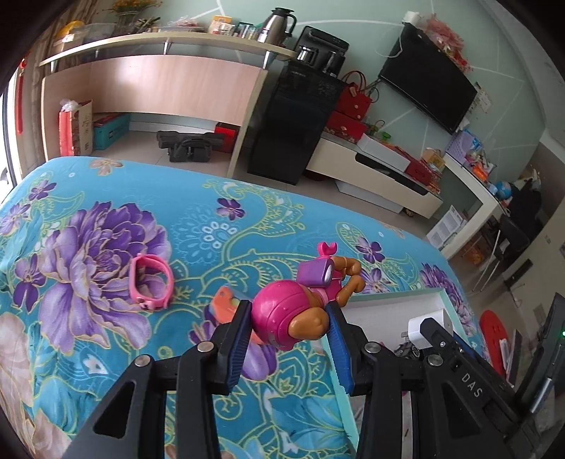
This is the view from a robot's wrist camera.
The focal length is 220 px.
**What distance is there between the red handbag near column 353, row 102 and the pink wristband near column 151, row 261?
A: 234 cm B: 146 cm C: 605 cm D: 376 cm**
B

